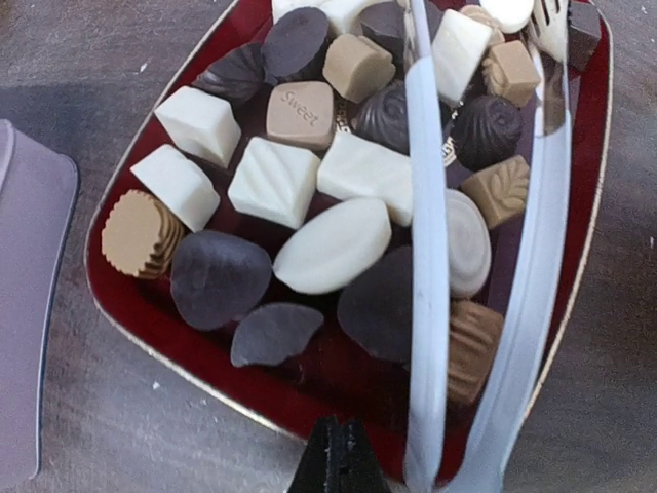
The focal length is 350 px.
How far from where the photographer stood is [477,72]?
0.396ft

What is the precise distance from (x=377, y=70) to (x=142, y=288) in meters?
0.121

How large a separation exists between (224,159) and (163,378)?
0.088 metres

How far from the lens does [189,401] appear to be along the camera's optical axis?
118mm

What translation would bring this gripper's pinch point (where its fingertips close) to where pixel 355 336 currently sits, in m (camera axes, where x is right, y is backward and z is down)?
(0.005, -0.006, -0.028)

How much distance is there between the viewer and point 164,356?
10.0 centimetres

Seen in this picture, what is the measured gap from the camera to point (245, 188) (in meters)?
0.110

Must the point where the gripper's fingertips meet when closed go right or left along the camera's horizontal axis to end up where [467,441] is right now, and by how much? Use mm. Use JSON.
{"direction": "right", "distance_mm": 40}

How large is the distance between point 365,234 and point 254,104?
0.071 metres

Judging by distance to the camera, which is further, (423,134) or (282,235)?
(282,235)

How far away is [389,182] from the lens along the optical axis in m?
0.108

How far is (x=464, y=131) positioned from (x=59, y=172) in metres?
0.173

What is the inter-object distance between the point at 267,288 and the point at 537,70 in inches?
5.30

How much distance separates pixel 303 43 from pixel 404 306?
10.1cm

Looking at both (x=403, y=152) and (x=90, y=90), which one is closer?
(x=403, y=152)

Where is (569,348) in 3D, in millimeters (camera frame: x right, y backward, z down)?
(95, -113, 42)

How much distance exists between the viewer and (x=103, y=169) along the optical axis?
13.6 cm

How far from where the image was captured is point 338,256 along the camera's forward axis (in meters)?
0.102

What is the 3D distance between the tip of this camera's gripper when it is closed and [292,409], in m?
0.019

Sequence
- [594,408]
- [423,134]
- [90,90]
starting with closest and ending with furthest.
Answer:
[423,134]
[594,408]
[90,90]

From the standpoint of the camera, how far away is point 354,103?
0.123 meters

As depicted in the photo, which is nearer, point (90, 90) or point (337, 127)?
point (337, 127)

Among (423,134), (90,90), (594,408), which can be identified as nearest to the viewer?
(423,134)

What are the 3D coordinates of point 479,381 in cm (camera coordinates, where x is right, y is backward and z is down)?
(4.5, -9.4, 4.2)

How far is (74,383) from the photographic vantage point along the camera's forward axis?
120 mm

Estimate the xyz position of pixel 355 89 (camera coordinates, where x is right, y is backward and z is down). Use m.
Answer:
(0.008, -0.117, -0.055)

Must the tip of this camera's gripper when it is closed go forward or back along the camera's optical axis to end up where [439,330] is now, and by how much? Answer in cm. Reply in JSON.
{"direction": "back", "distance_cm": 1.8}
